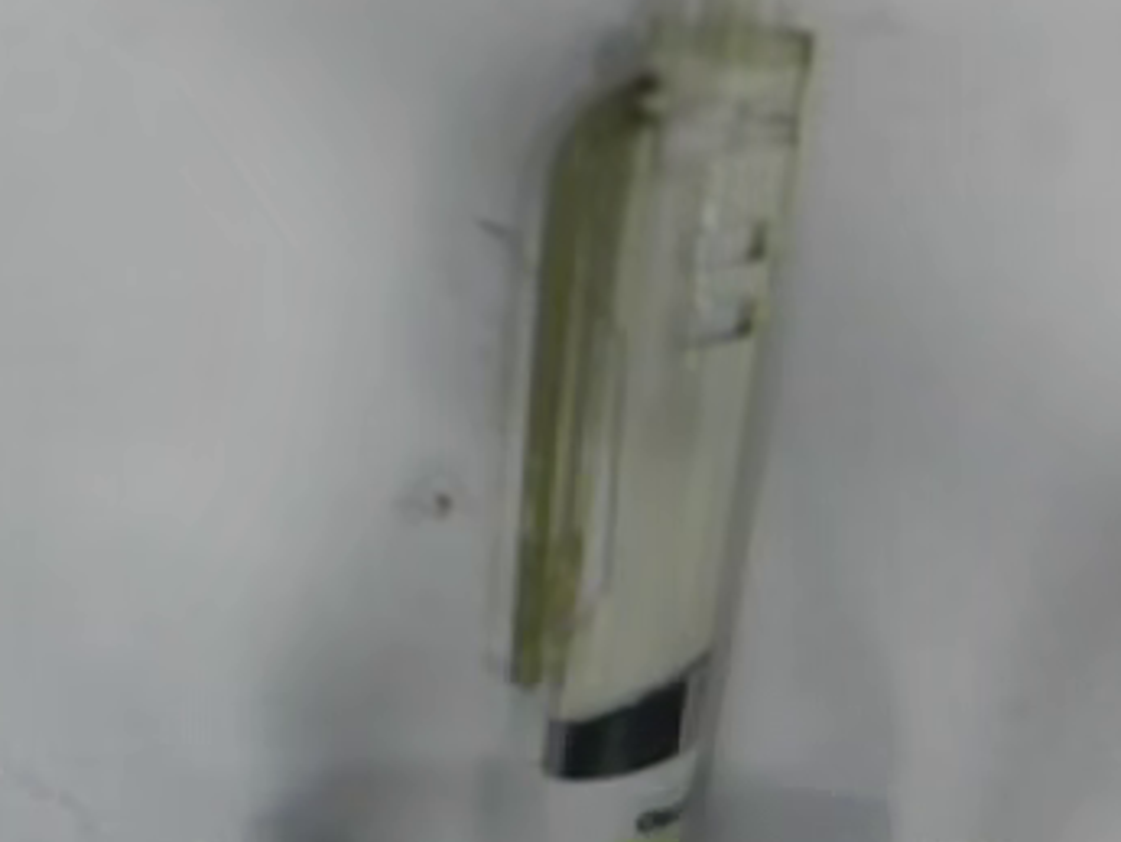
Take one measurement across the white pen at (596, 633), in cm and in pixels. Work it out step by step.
Physical span ≈ 1.4 cm
Edges: (516, 621), (712, 652)
Apparent span = sqrt((712 - 516)^2 + (652 - 621)^2) = 198 px
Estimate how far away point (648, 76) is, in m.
0.101
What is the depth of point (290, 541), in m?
0.119
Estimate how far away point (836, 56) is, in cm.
10.7
